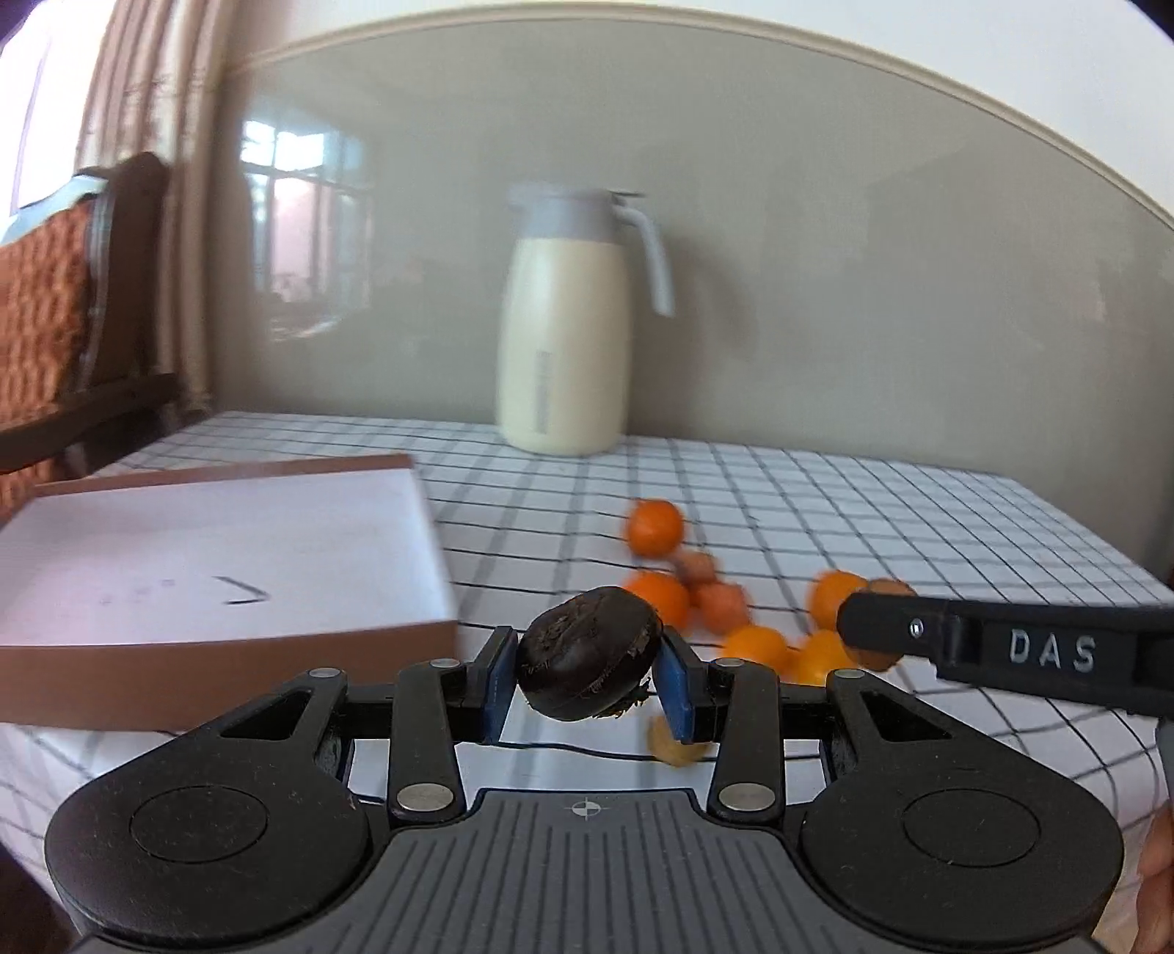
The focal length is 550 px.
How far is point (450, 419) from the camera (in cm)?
68.0
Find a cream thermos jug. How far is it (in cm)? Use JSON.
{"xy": [564, 359], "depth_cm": 51.0}
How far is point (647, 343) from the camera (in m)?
0.63
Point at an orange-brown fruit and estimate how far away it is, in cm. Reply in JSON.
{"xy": [654, 531], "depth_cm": 34.8}
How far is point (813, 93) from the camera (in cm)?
49.9
